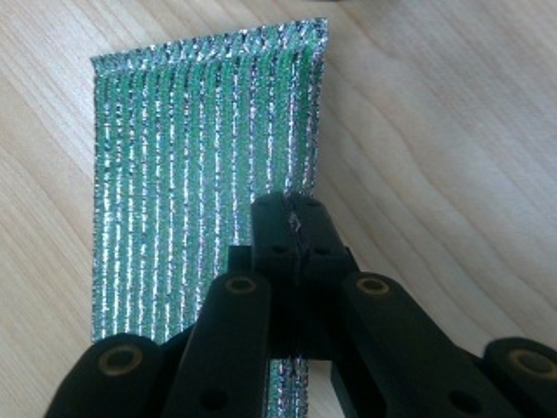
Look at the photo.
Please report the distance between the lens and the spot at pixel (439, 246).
Approx. 5.5 in.

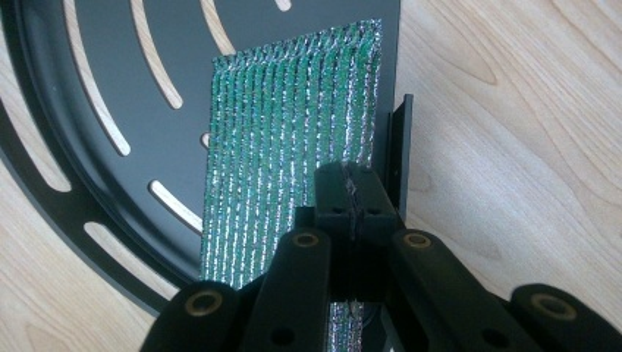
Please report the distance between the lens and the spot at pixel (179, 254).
Approx. 7.0 in.

